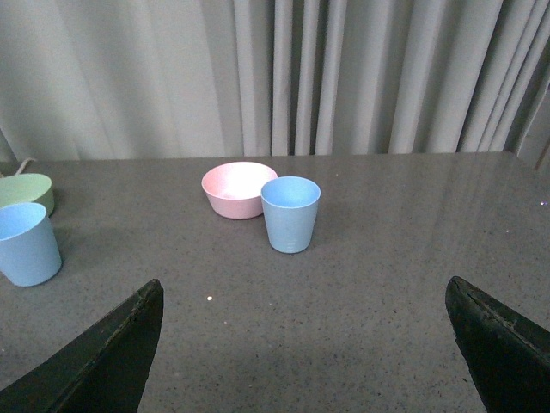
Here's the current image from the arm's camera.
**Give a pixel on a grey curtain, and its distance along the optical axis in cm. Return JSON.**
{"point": [344, 77], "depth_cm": 62.8}

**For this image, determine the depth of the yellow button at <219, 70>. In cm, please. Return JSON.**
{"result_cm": null}

